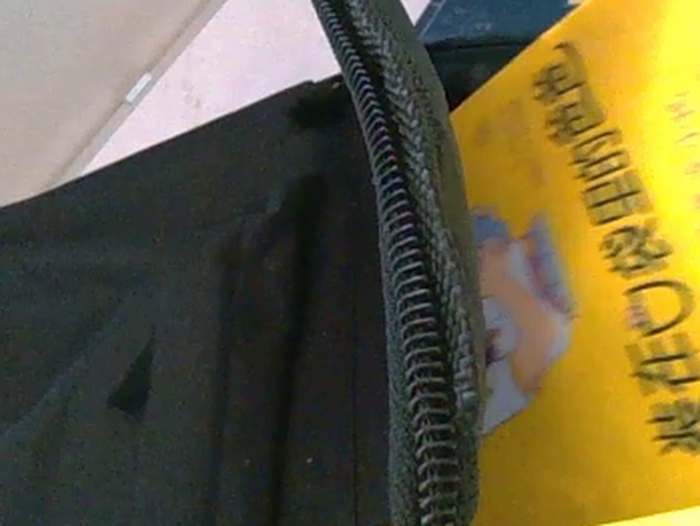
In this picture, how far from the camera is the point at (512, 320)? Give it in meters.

0.205 m

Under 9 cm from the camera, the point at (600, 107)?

nope

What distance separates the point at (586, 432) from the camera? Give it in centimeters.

17.9 cm

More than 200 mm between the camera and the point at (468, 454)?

nope

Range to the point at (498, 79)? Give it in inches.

9.1 in

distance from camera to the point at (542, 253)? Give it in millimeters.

202 mm

